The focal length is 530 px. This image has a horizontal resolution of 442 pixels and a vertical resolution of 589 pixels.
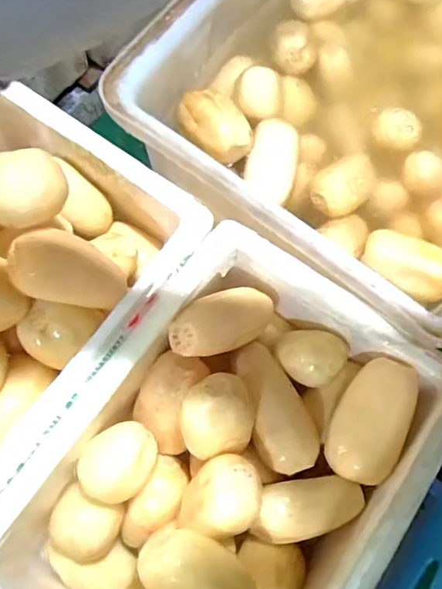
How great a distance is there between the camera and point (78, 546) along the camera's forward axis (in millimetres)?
619

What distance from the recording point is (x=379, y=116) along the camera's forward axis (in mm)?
895

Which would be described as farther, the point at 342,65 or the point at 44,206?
the point at 342,65

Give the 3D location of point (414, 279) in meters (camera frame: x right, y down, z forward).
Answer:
(0.284, -0.021, 0.785)

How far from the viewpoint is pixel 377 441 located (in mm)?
596

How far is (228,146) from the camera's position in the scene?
79.9 centimetres

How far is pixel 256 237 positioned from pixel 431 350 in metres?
0.24

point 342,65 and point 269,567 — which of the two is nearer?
point 269,567

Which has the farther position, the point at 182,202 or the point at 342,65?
the point at 342,65

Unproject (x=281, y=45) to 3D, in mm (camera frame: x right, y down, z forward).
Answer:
(101, -411, 908)

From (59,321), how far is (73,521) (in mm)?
244

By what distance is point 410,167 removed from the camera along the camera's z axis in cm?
87.6

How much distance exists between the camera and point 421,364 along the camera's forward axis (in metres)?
0.60

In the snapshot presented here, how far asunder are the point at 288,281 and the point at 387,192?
327mm

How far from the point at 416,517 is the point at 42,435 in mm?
403

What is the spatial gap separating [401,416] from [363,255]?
11.79 inches

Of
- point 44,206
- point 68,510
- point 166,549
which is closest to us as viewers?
point 166,549

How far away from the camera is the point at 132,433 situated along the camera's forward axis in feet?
2.00

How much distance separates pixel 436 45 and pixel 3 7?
3.172ft

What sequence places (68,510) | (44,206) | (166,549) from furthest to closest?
1. (68,510)
2. (44,206)
3. (166,549)

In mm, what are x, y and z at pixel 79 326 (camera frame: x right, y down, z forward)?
(-163, 38, 617)

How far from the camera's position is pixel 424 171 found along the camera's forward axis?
0.88 metres

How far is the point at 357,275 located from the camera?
24.86 inches
